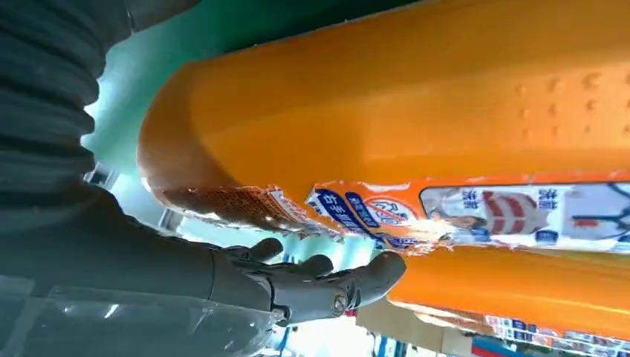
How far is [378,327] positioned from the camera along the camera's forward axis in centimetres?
76.3

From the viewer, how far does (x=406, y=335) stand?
72.0 cm
